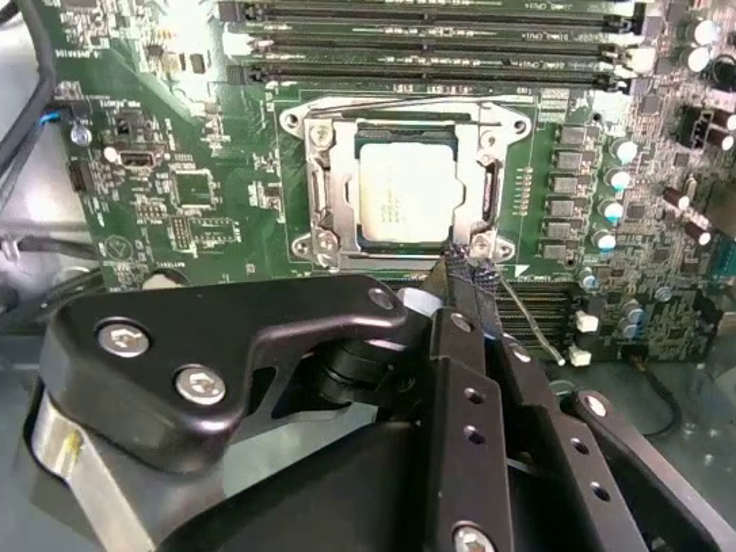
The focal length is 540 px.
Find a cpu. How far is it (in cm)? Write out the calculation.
Position in the image: (408, 189)
Edge pixels: (358, 193), (461, 193)
Size in the image = 461 - 358 = 103 px
True size ≈ 4.4 cm
Distance = focal length × true size / size in the image = 540 × 4.4 / 103 = 23.1 cm
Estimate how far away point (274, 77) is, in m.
0.21
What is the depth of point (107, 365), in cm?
6.6
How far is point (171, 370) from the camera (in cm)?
7.0
